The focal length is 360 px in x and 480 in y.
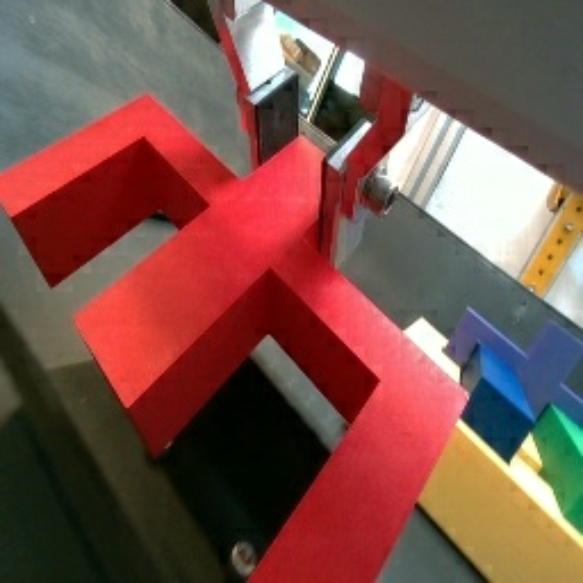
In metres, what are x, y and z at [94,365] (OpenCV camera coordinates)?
(-0.090, 0.026, 0.166)

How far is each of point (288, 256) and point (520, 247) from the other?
0.565 metres

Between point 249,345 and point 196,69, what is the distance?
1.330 feet

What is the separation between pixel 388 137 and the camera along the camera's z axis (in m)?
0.103

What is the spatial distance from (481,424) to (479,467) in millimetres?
23

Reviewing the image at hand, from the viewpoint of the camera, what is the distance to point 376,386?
0.330ft

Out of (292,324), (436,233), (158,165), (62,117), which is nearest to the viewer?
(292,324)

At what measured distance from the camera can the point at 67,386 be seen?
5.94 inches

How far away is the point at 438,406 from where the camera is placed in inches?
3.79

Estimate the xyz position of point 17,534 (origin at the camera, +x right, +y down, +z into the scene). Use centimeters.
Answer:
(-8.2, 5.6, 10.8)

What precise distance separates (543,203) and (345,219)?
0.561 m

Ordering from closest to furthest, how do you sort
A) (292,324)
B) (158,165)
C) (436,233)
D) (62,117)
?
(292,324), (158,165), (62,117), (436,233)

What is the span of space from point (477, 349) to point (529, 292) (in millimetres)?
213

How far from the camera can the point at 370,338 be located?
0.105m

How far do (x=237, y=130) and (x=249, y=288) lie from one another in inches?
17.18

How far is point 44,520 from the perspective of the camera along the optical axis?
0.113m

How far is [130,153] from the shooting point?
0.144 meters

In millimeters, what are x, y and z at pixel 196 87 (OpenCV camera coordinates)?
(-110, -191, 442)

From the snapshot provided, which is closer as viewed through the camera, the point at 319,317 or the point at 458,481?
the point at 319,317

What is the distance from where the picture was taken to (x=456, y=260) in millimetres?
524

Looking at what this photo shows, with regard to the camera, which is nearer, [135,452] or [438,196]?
[135,452]

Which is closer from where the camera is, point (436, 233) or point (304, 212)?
point (304, 212)

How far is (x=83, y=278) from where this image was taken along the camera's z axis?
22.1 cm
